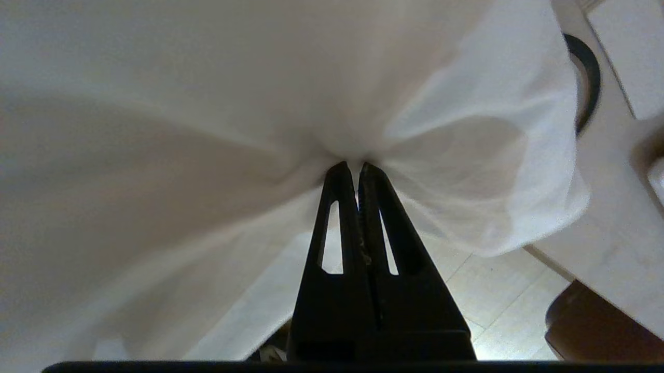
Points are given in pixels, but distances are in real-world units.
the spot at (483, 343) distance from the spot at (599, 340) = 25 inches.
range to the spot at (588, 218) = 7 inches.
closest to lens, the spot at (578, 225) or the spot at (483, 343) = The spot at (578, 225).
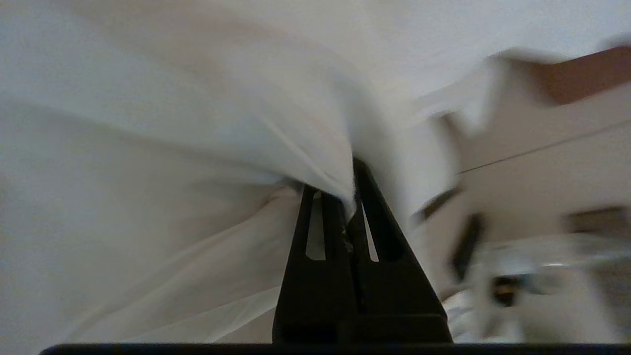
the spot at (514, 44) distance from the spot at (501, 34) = 1 inch.
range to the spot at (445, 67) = 13 inches.
